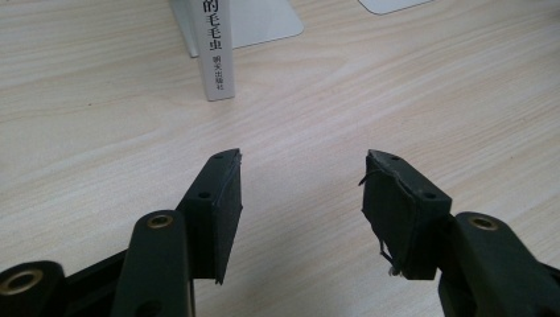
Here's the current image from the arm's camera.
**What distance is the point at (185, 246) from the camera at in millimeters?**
Approximately 61 mm

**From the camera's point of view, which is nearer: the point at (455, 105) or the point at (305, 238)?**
The point at (305, 238)

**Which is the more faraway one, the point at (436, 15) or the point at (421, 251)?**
The point at (436, 15)

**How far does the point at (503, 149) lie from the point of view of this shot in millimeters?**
Approximately 170 mm

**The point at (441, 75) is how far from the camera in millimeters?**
Approximately 197 mm

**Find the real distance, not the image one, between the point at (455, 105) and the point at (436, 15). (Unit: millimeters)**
Approximately 96 mm

